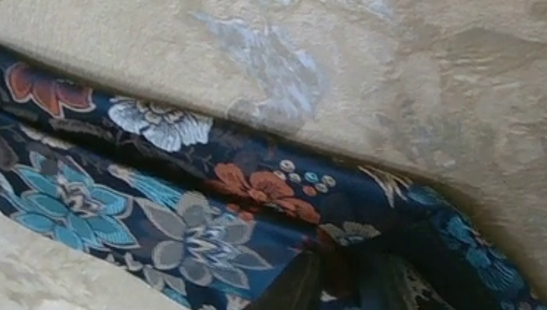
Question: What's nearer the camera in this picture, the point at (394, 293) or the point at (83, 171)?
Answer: the point at (394, 293)

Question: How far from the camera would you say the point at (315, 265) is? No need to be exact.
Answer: 5 inches

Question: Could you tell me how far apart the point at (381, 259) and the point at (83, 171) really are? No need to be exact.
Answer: 3 inches

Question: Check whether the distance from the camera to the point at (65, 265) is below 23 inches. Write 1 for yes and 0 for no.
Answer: 1

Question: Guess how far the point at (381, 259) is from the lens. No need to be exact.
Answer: 5 inches

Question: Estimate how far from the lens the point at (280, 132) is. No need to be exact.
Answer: 6 inches

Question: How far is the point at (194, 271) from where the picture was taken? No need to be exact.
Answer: 7 inches

